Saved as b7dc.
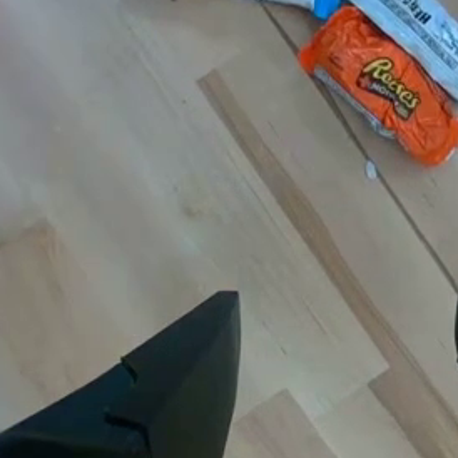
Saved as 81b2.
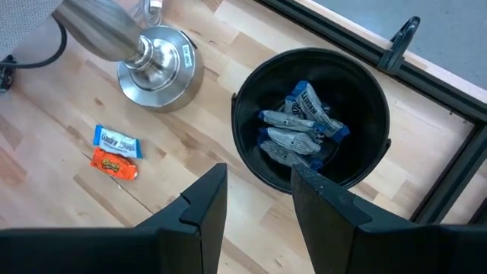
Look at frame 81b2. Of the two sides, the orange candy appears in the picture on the left.
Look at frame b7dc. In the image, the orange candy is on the right.
